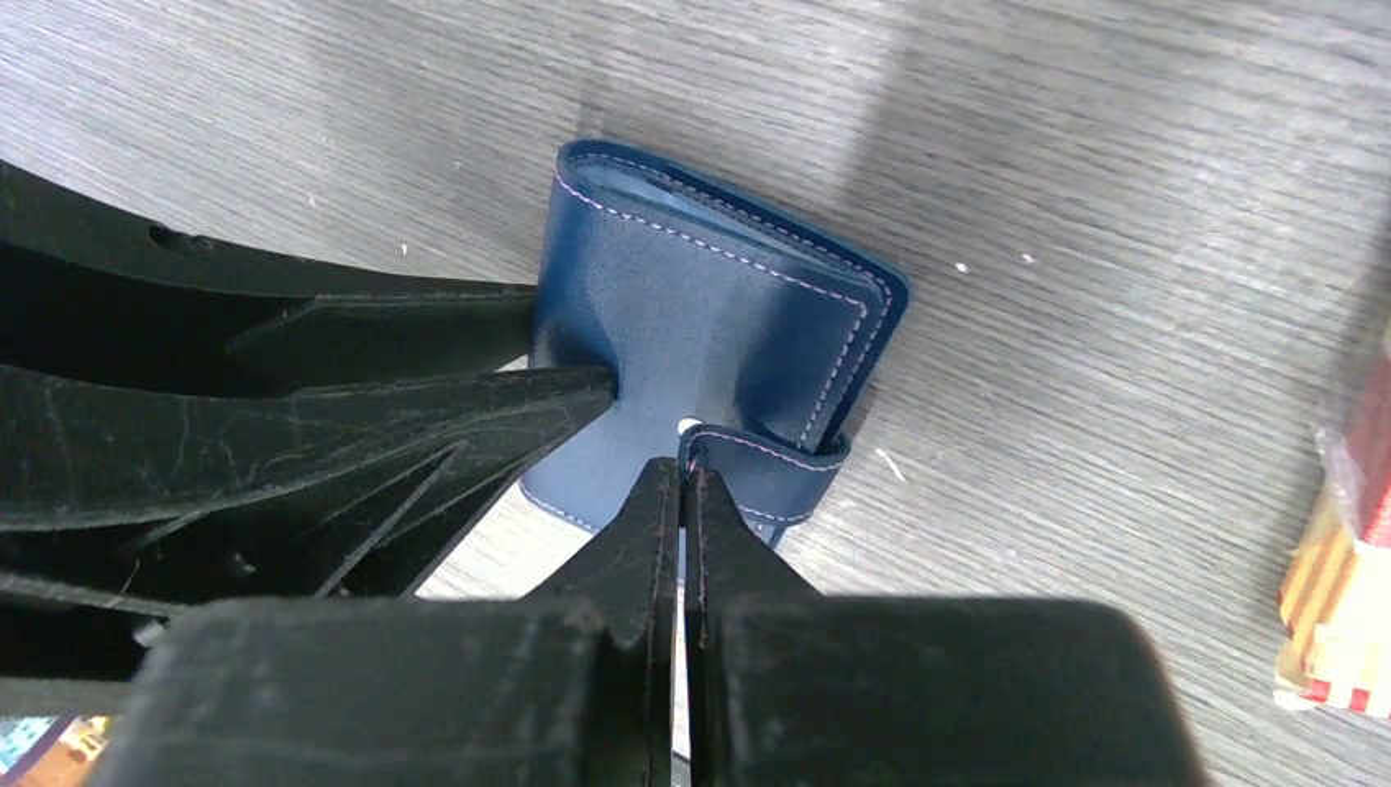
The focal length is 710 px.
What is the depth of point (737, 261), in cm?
13.9
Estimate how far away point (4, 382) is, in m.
0.087
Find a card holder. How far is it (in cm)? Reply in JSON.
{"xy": [737, 312], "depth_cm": 14.5}
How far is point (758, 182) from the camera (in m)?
0.145
